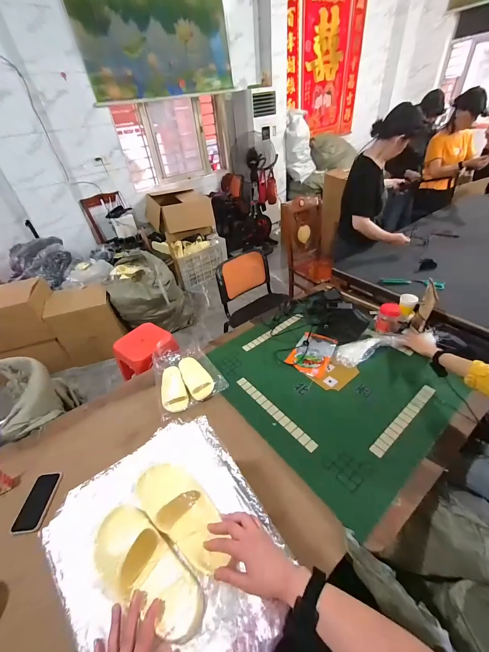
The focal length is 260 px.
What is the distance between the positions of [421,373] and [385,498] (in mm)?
581

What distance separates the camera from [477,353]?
1.216 metres

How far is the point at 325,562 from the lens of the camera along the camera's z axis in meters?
0.686

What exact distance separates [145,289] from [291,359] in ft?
4.777

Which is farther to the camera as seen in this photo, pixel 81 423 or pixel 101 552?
pixel 81 423

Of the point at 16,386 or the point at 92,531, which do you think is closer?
the point at 92,531

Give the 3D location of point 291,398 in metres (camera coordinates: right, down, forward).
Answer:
(0.189, 0.295, 1.066)

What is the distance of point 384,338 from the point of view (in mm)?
1312

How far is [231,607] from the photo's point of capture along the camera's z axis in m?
0.434

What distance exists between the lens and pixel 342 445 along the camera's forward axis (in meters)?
0.903

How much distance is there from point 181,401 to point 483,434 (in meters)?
1.377

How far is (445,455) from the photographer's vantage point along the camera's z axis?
3.154 ft

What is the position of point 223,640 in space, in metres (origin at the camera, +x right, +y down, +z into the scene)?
(-0.031, 0.476, 0.398)

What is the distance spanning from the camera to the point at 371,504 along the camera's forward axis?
29.97 inches

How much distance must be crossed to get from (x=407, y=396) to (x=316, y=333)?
1.523 feet

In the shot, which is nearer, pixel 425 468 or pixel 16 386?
pixel 425 468

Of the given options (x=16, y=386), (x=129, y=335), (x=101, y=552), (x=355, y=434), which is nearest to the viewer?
(x=101, y=552)

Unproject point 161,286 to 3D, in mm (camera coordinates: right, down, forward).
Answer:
(-679, -325, 2149)

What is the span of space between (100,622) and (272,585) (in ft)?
0.968

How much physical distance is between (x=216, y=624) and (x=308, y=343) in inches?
40.26

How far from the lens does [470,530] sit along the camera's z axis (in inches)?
31.50

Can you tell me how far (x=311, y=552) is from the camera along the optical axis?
700 millimetres

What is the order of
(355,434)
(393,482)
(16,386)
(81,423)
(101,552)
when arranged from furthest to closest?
1. (16,386)
2. (81,423)
3. (355,434)
4. (393,482)
5. (101,552)
